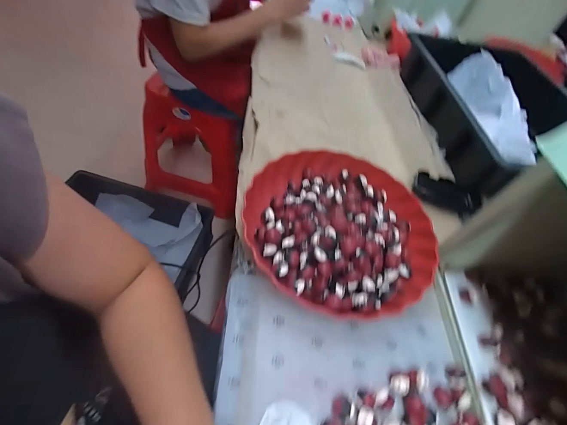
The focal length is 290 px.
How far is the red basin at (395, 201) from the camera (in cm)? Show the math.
Edges: (243, 238), (436, 238)
Real span ~ 24.6 cm
Apparent span = 436 - 243 = 193 px
Depth = focal length * real span / apparent span = 290 * 24.6 / 193 = 37.0 cm
